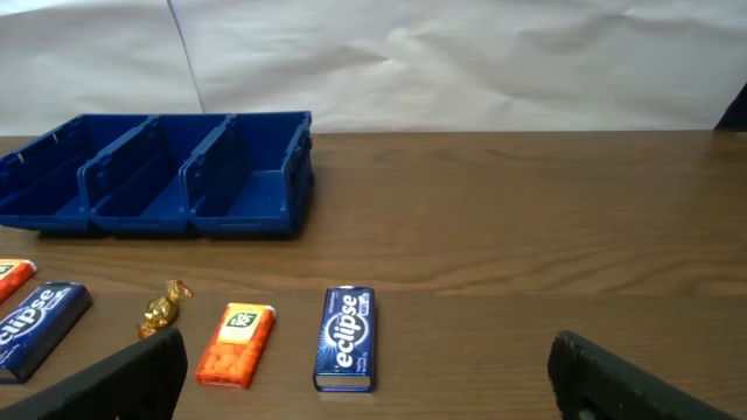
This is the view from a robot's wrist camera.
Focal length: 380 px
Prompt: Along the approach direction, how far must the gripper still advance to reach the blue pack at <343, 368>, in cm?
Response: It's 9.8 centimeters.

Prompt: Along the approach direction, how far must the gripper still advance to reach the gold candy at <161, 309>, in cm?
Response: It's 15.8 centimeters.

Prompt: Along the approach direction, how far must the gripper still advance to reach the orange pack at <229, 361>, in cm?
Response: It's 10.9 centimeters.

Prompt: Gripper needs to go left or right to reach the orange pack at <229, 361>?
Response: Pretty sure it's left.

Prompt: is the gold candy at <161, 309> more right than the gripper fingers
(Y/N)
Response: N

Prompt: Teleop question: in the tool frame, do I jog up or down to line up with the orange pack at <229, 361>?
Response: It's down in the gripper's frame.

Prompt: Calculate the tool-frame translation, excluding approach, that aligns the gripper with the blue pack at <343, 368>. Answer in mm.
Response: Shift 20 millimeters left and 134 millimeters down.

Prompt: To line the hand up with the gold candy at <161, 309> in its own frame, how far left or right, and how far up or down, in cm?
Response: Go 17.3 centimeters left and 14.1 centimeters down.

